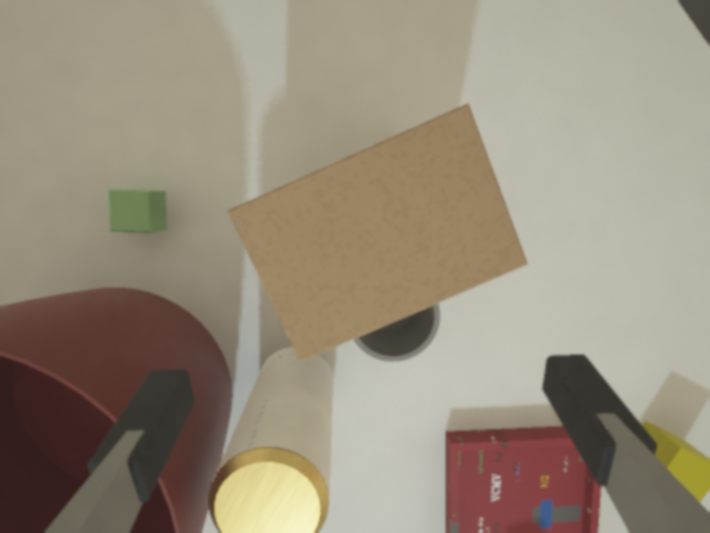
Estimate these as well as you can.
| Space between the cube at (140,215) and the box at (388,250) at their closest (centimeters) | 7.7 centimeters |
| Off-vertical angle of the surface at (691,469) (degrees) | 90° |
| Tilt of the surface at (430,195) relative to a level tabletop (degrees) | 0° |
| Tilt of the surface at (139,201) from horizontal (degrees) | 0° |
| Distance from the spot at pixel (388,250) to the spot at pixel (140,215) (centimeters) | 19.0 centimeters |
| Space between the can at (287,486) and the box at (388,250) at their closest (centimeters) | 5.0 centimeters |
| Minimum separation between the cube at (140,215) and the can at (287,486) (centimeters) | 11.1 centimeters |
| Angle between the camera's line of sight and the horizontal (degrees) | 80° |
